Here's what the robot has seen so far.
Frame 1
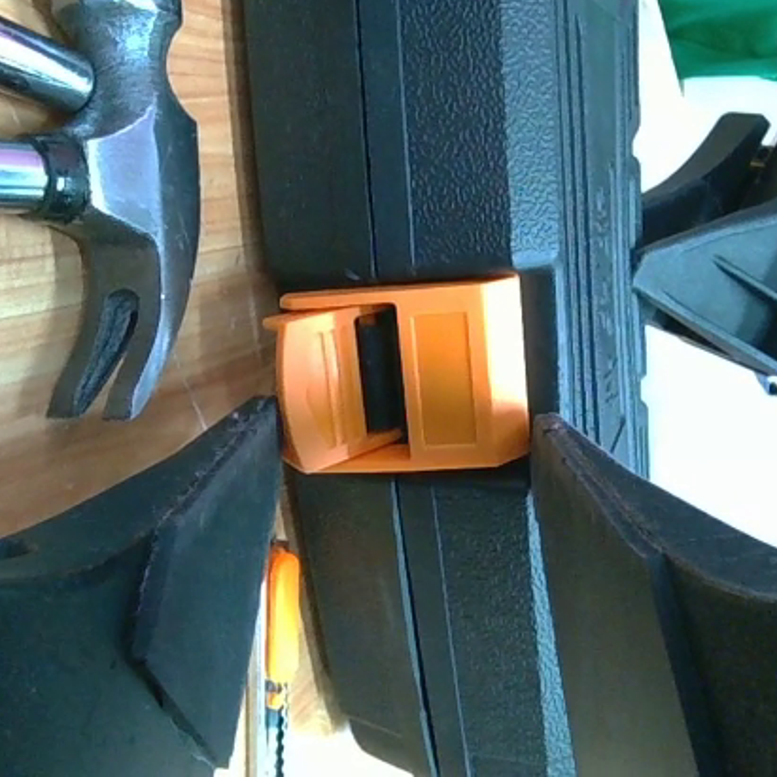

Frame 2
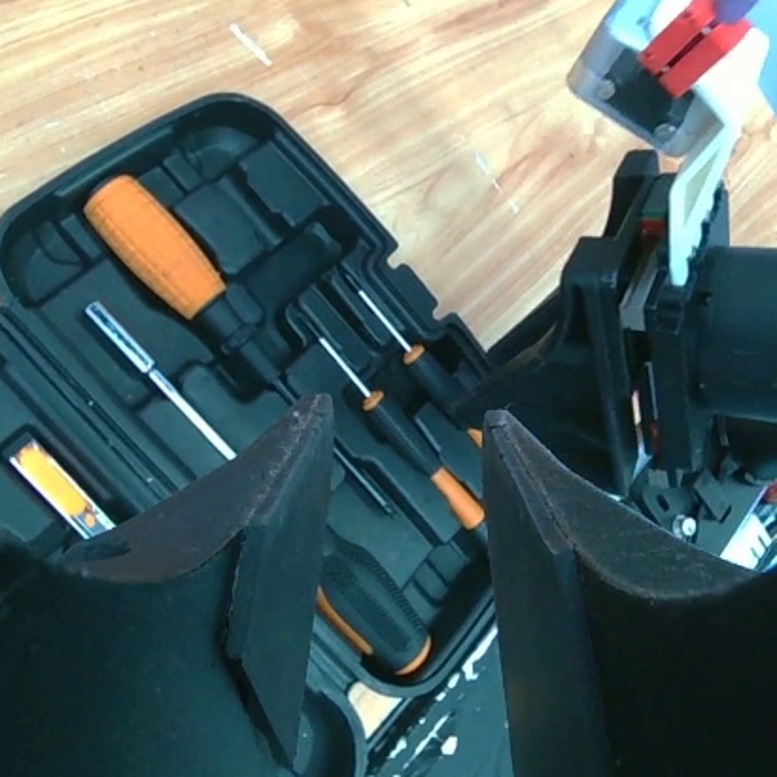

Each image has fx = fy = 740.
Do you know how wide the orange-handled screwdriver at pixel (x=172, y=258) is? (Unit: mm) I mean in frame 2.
23 millimetres
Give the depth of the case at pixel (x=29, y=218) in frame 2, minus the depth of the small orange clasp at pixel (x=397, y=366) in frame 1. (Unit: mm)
131 millimetres
